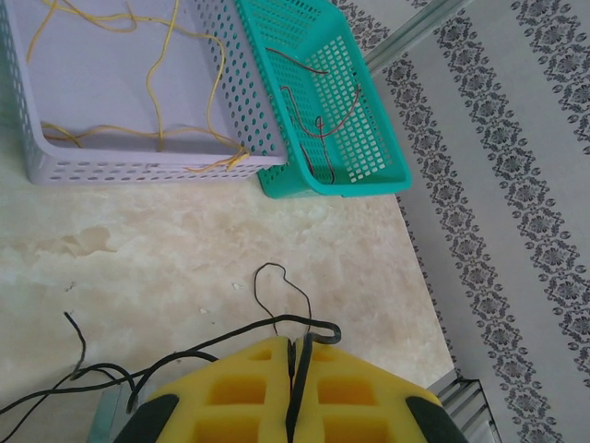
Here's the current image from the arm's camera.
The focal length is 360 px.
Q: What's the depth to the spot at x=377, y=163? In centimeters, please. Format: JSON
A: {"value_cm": 60.3}
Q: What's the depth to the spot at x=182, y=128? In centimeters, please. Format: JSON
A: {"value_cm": 43.9}
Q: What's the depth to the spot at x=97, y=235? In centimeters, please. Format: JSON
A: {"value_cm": 33.4}
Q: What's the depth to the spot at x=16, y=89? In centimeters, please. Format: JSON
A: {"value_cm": 30.3}
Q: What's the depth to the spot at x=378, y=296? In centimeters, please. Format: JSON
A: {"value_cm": 59.0}
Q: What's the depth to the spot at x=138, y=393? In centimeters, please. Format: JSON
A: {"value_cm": 30.7}
